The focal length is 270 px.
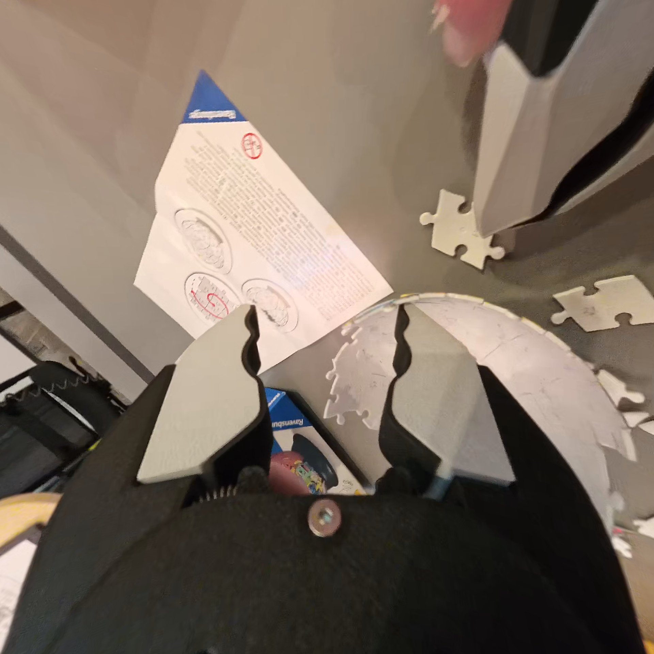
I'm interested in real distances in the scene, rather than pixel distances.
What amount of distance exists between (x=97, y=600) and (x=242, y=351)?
0.063 m

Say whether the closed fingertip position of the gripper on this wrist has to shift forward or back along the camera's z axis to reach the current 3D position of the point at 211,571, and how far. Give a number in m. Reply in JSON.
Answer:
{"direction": "back", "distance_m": 0.100}

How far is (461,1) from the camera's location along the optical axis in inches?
2.48

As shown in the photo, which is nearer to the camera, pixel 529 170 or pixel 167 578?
pixel 167 578

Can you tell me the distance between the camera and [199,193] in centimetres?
17.6

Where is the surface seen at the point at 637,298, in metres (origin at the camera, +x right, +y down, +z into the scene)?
(0.135, -0.012, 0.120)

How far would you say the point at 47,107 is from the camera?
0.603 feet

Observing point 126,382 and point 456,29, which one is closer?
point 456,29

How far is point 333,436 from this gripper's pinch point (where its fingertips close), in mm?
203

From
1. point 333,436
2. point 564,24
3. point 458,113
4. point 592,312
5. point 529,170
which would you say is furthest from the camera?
point 333,436

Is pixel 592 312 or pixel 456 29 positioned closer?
pixel 456 29

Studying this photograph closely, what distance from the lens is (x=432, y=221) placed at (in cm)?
13.4

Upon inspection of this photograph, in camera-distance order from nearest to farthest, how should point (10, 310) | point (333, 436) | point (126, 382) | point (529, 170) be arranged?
1. point (529, 170)
2. point (333, 436)
3. point (126, 382)
4. point (10, 310)

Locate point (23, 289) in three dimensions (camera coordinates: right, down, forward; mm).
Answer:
(-436, -55, 394)

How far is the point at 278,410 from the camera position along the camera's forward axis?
25.4 cm

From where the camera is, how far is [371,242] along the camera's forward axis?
0.504ft

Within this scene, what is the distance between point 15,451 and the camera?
138.8cm

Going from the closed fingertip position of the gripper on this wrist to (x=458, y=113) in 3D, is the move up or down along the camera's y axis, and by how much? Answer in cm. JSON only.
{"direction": "up", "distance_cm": 7.4}

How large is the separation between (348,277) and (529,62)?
0.427 ft

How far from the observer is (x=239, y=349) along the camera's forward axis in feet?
0.311

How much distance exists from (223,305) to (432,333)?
18.8cm

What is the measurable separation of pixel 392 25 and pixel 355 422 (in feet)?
0.867

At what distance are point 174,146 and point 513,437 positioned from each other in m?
0.214

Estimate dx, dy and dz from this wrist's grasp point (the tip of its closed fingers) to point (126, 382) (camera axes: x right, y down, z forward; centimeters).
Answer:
(-33.9, 10.3, 32.0)

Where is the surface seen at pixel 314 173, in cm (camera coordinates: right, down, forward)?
(-0.6, -8.0, 14.3)

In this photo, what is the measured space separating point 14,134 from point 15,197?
8.1 cm

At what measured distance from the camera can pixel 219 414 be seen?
0.237 feet
